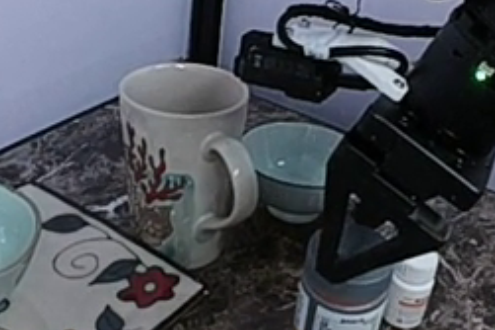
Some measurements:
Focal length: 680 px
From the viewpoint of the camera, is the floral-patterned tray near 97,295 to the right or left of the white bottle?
left
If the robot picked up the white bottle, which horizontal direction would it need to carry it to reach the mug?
left
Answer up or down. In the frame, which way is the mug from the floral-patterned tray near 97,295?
up
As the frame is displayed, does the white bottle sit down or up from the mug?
down
